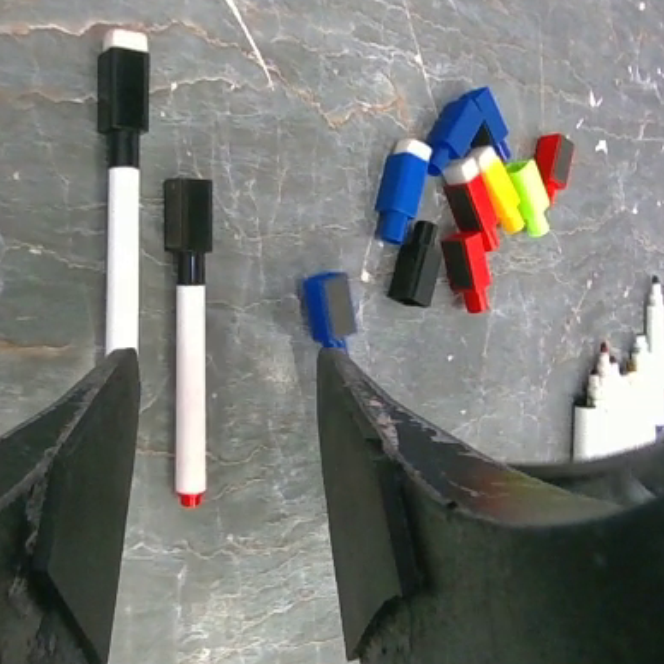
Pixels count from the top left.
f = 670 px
For the fingertips to be even with the black cap seen at 415,279, the arm must advance 83 mm.
The lateral move that lines the hand up with the white-barrelled marker pen seen at 185,194 is 13 mm left.
From the hand's current position, the black cap seen at 415,279 is to the right.
In the pointing direction, the distance still to close between the jaws and the white-barrelled marker pen seen at 185,194 is 71 mm.
